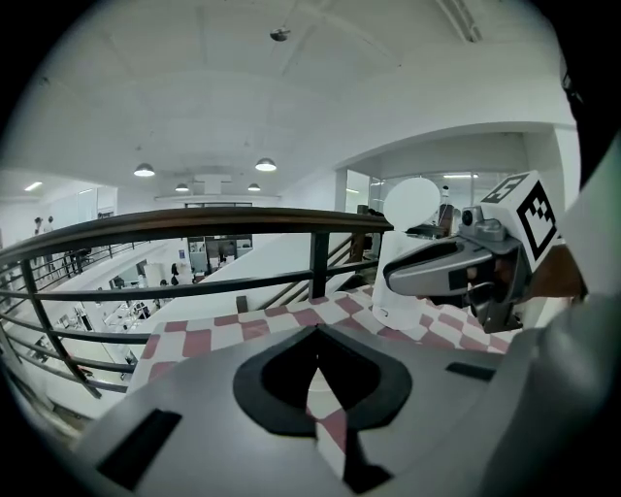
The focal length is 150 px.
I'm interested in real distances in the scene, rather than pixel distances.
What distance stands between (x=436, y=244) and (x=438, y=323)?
0.360 meters

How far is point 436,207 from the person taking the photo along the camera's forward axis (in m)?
0.233

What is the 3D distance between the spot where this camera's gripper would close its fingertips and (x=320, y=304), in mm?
349

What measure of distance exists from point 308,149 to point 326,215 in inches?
152.91

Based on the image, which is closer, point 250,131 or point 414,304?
point 414,304

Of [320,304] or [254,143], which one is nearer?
[320,304]

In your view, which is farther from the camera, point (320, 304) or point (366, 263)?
point (366, 263)

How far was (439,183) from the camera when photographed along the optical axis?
2.612 m

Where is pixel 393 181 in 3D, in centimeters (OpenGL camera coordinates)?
(221.9, 192.1, -350.9)

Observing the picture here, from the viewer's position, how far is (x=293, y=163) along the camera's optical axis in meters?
4.211

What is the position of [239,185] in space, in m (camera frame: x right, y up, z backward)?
(-3.349, 2.962, -5.948)

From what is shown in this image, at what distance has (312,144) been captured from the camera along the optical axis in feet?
10.489

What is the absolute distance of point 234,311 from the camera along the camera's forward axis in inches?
69.86

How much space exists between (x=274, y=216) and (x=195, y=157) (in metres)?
5.779

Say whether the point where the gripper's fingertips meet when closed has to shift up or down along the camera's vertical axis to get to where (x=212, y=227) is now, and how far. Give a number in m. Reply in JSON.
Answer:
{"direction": "up", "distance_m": 0.115}

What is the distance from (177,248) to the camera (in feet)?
16.943

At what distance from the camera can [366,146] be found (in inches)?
77.49

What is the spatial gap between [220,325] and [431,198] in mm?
559

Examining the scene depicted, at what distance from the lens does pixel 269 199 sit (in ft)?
21.278

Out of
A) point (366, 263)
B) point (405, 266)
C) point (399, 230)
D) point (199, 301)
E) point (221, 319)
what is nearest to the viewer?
point (405, 266)

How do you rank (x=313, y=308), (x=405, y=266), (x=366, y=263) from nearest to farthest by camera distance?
1. (x=405, y=266)
2. (x=313, y=308)
3. (x=366, y=263)

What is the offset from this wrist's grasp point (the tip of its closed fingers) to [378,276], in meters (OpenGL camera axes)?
(0.134, -0.001, -0.186)

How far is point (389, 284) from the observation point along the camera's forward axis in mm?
143

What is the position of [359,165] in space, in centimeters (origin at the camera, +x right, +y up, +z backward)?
(118.0, 215.5, -329.9)

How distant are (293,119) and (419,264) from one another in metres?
4.135

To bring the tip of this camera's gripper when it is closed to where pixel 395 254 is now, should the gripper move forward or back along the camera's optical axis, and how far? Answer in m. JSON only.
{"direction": "forward", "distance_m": 0.164}

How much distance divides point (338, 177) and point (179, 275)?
768.5 centimetres
